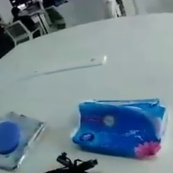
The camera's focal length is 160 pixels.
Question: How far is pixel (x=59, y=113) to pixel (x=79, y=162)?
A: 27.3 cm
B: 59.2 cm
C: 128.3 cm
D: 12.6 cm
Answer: D

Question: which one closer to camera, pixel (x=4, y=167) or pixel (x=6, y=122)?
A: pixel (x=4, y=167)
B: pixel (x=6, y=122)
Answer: A

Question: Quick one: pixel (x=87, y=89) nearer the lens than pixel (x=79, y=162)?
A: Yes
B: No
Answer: B

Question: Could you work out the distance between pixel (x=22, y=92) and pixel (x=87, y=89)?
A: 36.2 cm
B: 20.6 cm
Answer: B

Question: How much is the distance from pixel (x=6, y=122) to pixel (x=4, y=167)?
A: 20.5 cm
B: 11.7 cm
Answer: B

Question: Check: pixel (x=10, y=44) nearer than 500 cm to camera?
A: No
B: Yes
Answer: B

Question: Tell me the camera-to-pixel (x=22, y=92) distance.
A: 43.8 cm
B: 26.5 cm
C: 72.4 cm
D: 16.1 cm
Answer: A

